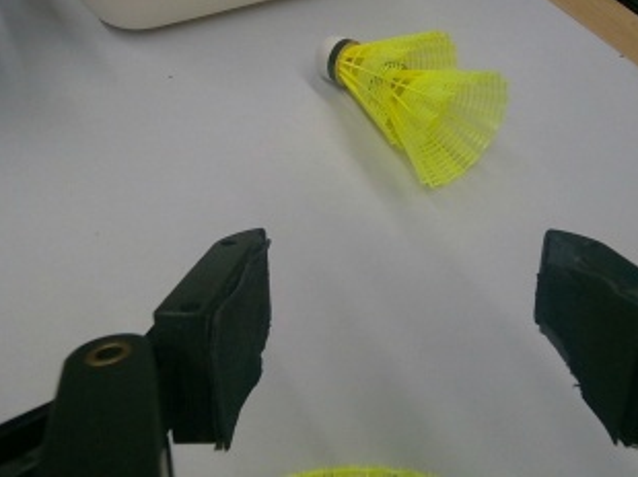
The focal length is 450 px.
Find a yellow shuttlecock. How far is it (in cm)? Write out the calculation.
Location: (435, 105)
Endpoints: (381, 41), (482, 152)
Apparent size = √((482 - 381)² + (152 - 41)²) = 150 px
Physical size ≈ 8.4 cm
Distance = focal length × physical size / apparent size = 450 × 8.4 / 150 = 25.2 cm
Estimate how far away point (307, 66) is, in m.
0.286
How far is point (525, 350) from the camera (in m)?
0.205
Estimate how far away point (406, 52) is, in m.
0.243
